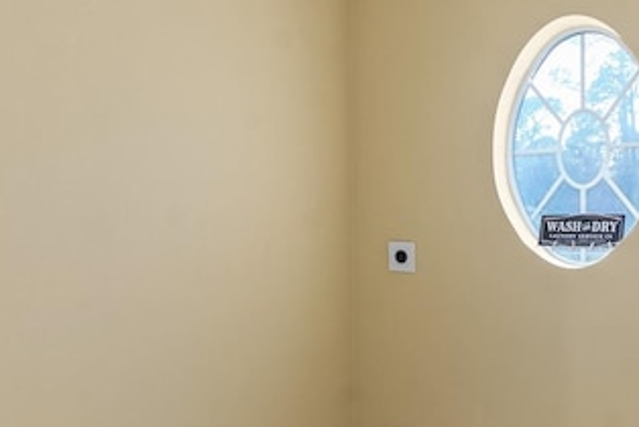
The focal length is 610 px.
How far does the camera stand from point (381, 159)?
8.56 feet

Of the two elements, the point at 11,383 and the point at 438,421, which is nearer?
the point at 11,383

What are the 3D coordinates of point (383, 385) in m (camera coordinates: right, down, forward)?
(0.29, 0.75, 2.60)

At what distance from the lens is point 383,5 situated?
8.57 feet

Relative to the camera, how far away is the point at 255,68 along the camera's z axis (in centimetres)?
233

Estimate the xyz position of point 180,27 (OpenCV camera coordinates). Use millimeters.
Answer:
(-439, -609, 2080)

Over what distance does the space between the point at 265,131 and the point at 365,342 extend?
1022mm

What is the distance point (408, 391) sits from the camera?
2516 millimetres

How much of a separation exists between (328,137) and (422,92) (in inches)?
17.5

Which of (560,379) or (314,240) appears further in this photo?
(314,240)

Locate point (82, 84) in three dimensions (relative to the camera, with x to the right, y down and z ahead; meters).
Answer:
(-0.65, -0.36, 1.83)

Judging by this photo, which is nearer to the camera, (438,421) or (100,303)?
(100,303)

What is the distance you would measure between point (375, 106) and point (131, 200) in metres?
1.15

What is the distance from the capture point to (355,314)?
2.71 m

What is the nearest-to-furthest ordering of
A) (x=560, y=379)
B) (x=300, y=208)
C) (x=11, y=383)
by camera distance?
(x=11, y=383) < (x=560, y=379) < (x=300, y=208)

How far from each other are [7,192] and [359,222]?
55.9 inches

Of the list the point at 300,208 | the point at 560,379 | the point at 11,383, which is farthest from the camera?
the point at 300,208

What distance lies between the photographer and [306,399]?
2.50 meters

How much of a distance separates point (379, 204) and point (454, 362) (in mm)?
741

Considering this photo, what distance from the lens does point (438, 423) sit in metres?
2.42

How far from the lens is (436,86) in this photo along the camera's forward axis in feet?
7.96

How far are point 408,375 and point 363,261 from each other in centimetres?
53

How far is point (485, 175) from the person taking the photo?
2.29 m
